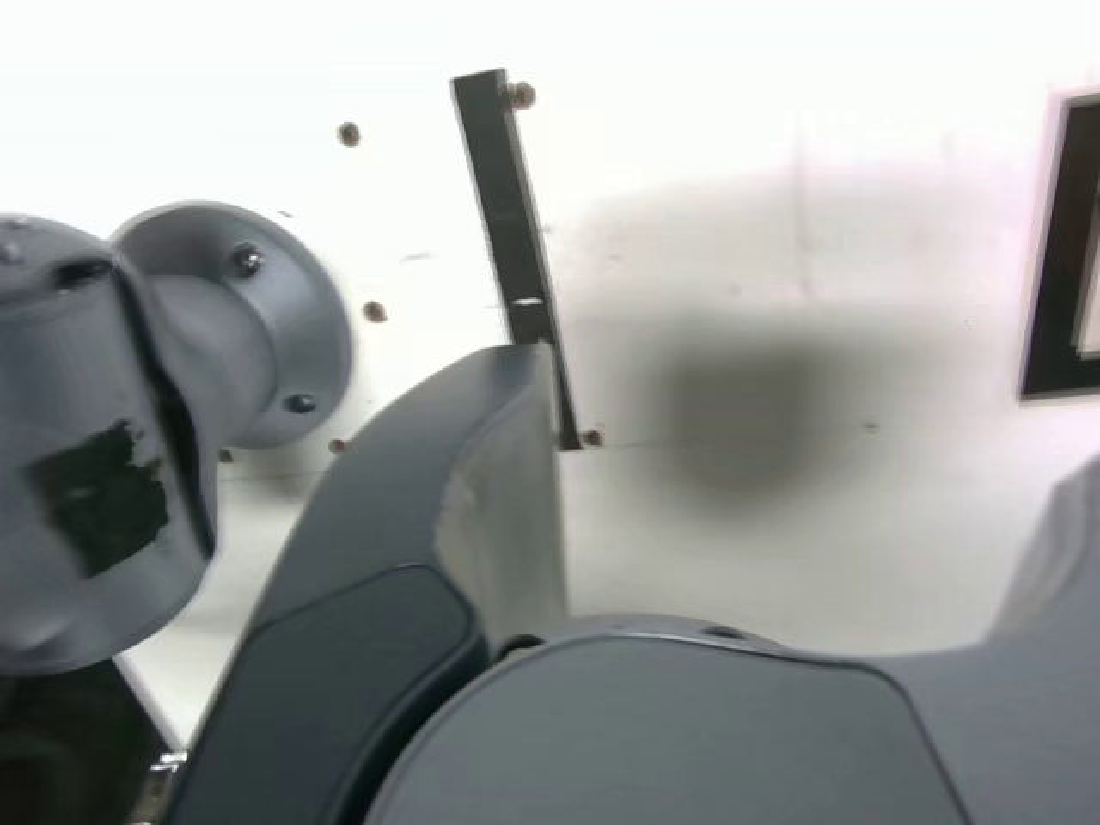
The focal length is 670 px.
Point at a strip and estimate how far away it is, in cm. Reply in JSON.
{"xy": [513, 243], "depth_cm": 25.0}
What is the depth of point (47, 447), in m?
0.170
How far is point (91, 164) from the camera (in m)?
0.255
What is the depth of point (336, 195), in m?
0.249
